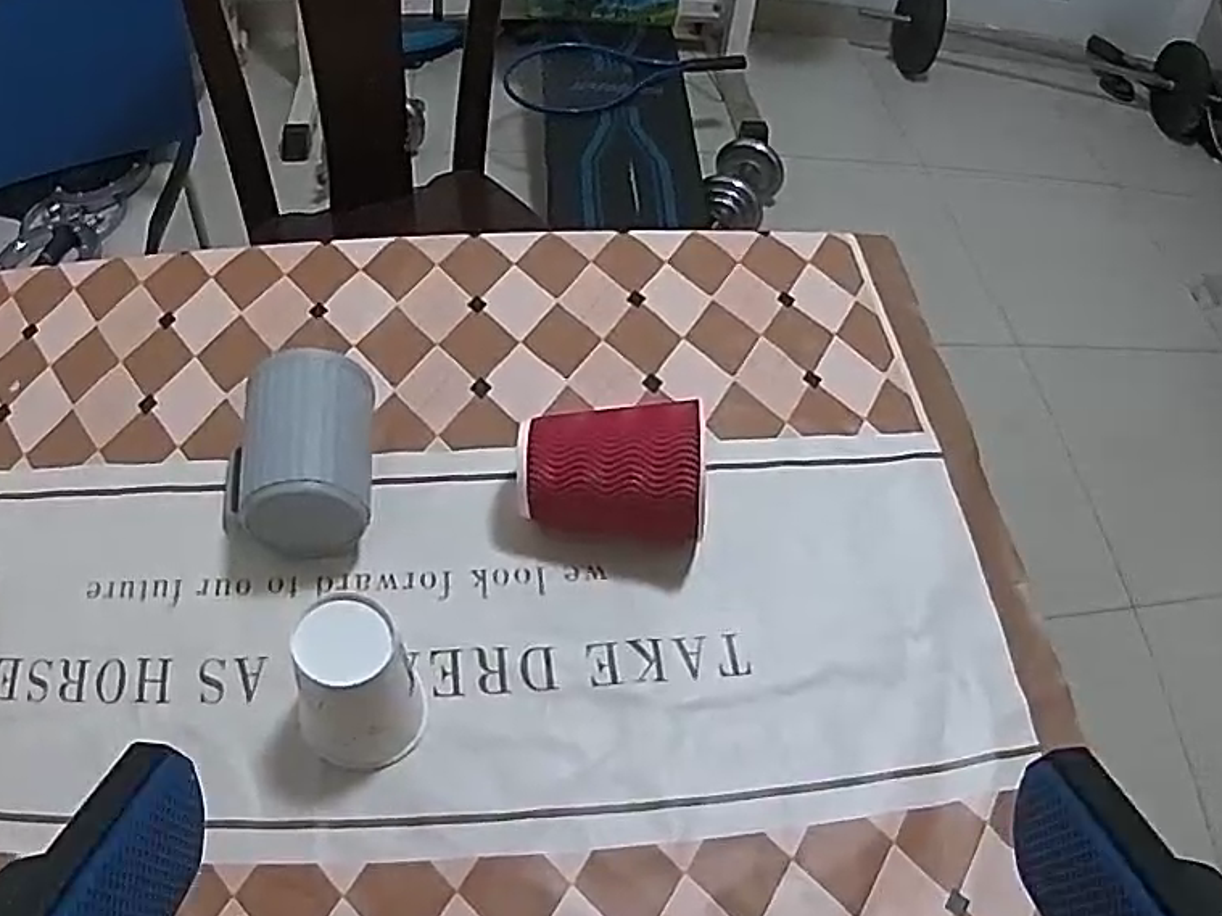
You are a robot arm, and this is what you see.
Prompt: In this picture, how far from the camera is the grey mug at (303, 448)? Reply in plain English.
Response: 530mm from the camera.

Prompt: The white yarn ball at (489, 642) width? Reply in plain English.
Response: I can't spot any white yarn ball.

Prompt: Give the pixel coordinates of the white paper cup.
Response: (358, 680)

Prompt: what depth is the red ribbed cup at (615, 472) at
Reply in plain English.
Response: Looks like 555mm.

